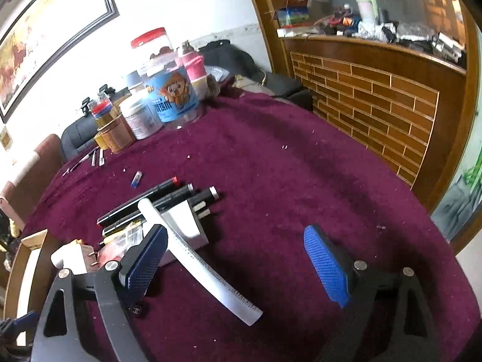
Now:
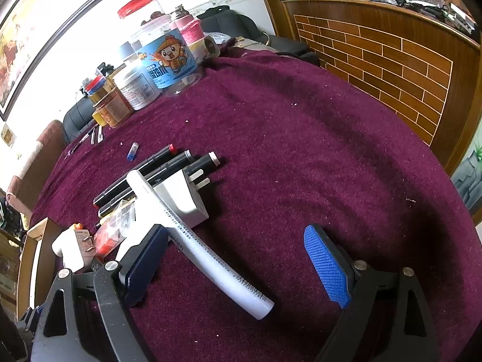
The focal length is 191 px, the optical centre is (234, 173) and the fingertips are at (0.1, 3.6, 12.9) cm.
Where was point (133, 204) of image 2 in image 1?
[141, 227]
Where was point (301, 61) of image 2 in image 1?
[294, 105]
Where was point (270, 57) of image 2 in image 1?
[266, 101]
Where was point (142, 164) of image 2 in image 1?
[147, 192]
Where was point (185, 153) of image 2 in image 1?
[188, 186]
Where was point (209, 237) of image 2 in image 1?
[208, 257]
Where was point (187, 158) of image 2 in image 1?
[189, 190]
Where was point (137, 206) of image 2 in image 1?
[144, 228]
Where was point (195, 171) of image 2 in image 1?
[198, 203]
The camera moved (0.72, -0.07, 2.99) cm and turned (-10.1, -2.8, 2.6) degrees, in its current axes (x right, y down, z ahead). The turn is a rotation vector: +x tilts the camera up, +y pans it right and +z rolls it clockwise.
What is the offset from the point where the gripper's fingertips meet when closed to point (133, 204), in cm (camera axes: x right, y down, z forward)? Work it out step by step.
In image 1: (141, 227)
Lens distortion: large, but it mostly cancels out here
Corrected for the turn = (141, 227) rotated by (10.1, 2.8, -2.6) degrees = (157, 195)
Shift in x = 157 − 133 = 24 px
Pixels from centre = 157 − 234 = -77 px
Depth = (focal length × move right − pixels from centre × move ahead) / shift = (191 × 0.72 − (-77) × 2.99) / 24 = (137.52 − (-230.23)) / 24 = 367.75 / 24 = 15.3 cm
Right of the camera ≈ -9.1 cm
Down from the camera ≈ 2.8 cm
From the fingertips = (right, down, depth) − fingertips = (-9.1, 2.8, 15.3) − (0.1, 3.6, 12.9) = (-9.2, -0.8, 2.4) cm
Is that point where the fingertips would close? no
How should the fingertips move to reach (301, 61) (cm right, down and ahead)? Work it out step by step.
In image 1: (294, 105)
Lens distortion: too large to triangulate
Estimated depth ≈ 23.6 cm
Right of the camera ≈ 10.0 cm
Down from the camera ≈ -16.7 cm
From the fingertips = (right, down, depth) − fingertips = (10.0, -16.7, 23.6) − (0.1, 3.6, 12.9) = (9.9, -20.3, 10.7) cm
Is that point where the fingertips would close? no
